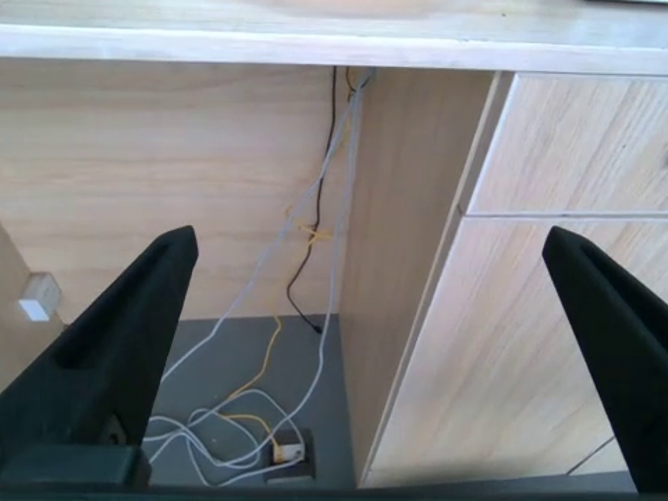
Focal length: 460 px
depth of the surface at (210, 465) 0.999m
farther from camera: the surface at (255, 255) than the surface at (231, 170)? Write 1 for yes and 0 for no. 1
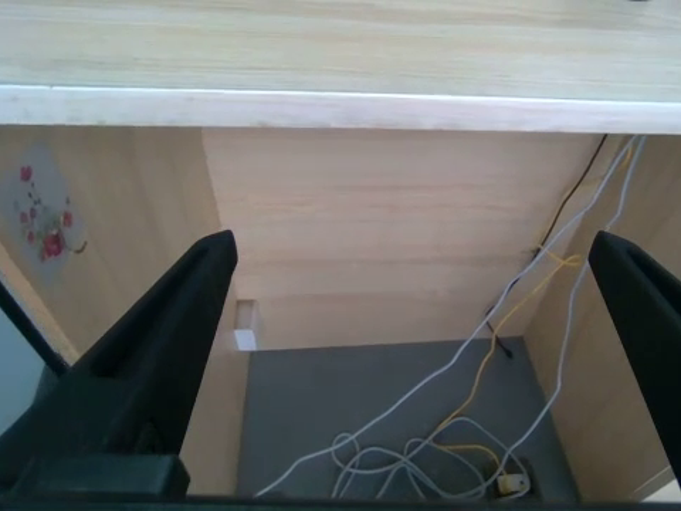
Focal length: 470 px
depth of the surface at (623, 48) 0.262m
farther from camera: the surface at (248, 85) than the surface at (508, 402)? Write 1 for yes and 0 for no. 0
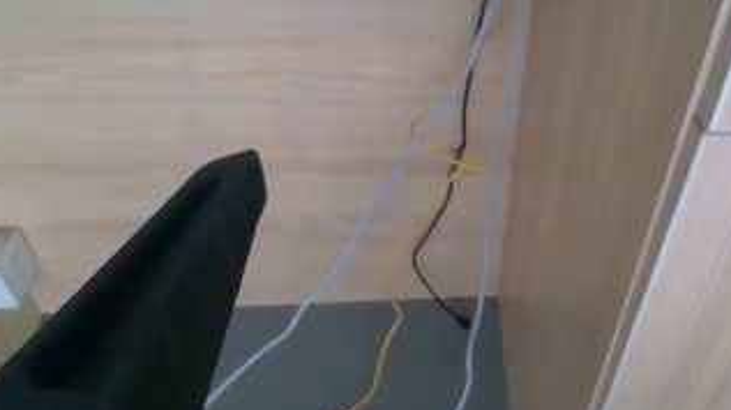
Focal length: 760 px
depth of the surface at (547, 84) 0.752m
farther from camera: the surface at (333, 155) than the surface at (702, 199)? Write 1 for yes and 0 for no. 1
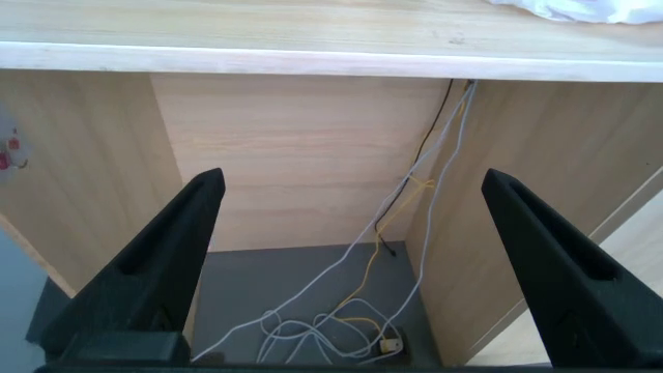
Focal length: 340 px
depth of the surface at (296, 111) 0.818m
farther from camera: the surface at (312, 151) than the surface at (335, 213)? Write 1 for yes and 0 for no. 0
